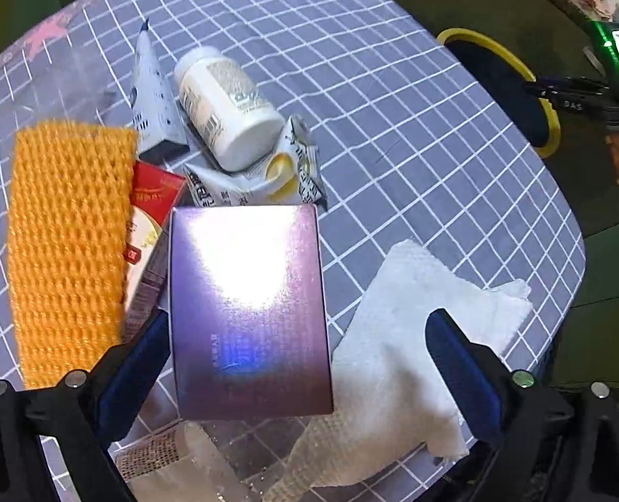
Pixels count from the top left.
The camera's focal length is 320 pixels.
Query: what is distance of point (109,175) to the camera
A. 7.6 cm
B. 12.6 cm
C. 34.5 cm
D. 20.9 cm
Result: B
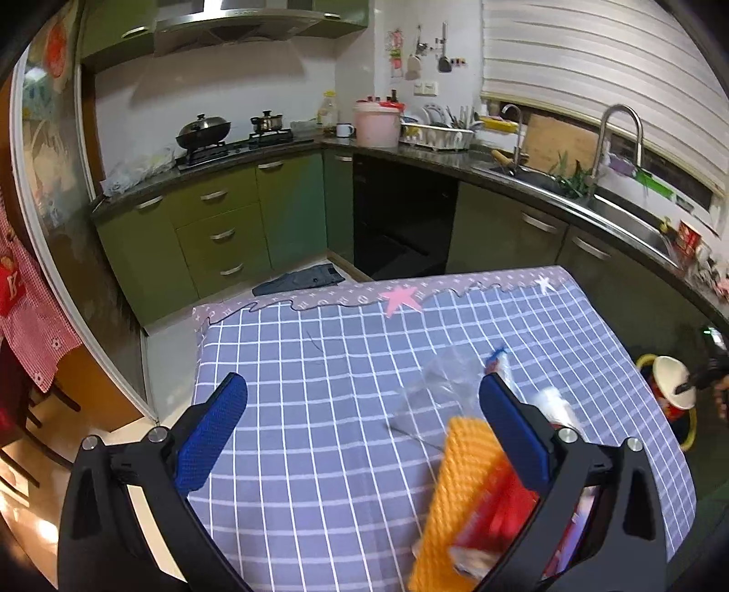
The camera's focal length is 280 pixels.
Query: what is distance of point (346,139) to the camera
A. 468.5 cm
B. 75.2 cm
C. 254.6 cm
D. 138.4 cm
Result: D
